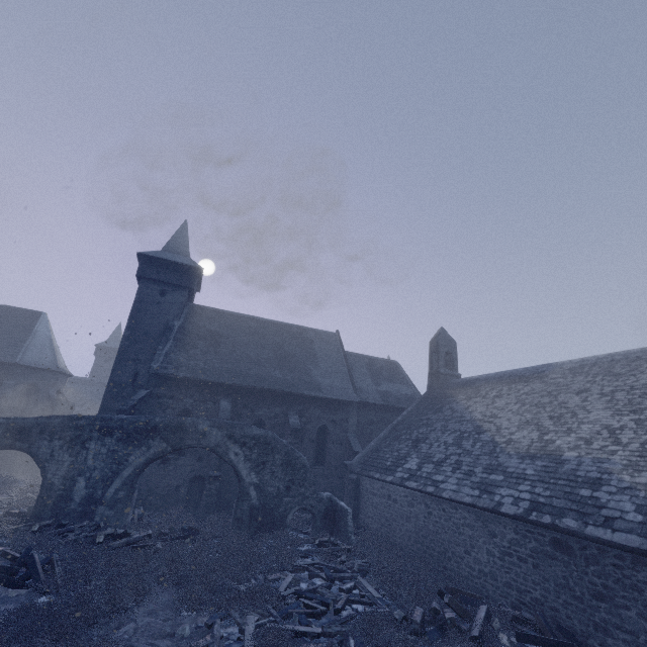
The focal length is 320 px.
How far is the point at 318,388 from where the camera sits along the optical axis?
880 inches

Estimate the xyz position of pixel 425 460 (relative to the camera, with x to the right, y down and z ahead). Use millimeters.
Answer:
(4880, 6580, 15539)

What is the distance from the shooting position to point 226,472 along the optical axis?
61.3 feet

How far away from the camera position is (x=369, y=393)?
24.2 meters

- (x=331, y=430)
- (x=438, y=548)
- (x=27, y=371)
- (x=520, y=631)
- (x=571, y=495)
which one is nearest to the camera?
(x=520, y=631)

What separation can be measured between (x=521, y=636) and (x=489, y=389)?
37.5 ft

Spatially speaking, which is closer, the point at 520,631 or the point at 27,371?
the point at 520,631

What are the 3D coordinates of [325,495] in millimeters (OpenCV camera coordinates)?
(74, 8438, 15836)

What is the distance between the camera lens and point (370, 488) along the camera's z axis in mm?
17594

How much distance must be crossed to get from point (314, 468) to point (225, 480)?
5446 millimetres

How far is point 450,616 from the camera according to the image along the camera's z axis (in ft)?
26.5

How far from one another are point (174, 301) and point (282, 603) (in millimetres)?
19131

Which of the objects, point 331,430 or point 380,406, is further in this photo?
point 380,406

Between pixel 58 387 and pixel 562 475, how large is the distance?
32.5 meters

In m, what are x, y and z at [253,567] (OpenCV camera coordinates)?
(-2.26, 7.87, 10.42)

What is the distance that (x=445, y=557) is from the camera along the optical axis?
1206cm

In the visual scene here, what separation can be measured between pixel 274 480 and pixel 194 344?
35.1ft

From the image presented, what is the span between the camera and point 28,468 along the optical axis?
22.6 m

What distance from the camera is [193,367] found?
19875 millimetres

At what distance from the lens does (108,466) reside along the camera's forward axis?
13570 millimetres

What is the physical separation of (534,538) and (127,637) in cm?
1061

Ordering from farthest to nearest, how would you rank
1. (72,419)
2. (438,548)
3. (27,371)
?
(27,371)
(72,419)
(438,548)
